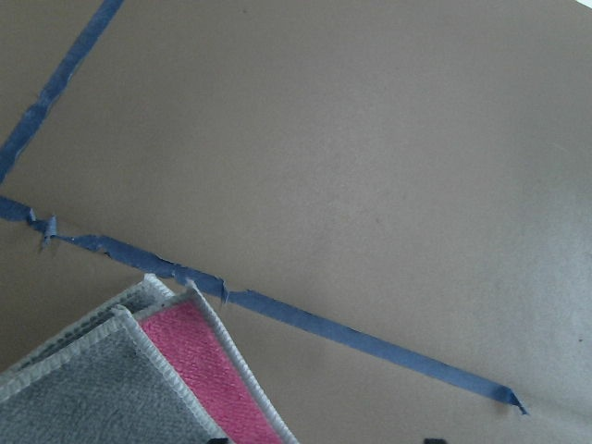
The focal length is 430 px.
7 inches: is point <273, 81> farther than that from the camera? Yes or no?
Yes

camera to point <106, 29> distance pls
About 10.4 inches

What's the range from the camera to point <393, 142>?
About 11.9 inches

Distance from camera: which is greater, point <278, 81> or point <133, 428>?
Point <278, 81>

